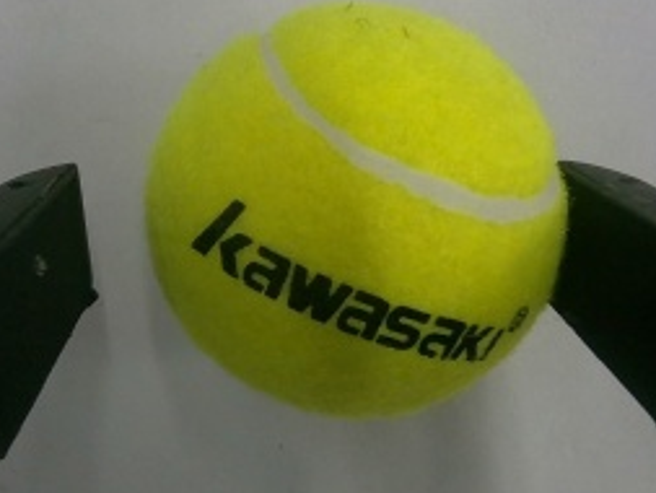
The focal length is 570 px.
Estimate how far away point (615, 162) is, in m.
0.130
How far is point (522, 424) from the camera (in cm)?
13.0
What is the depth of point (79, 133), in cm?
13.2
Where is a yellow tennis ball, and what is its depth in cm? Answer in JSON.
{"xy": [356, 190], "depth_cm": 6.4}
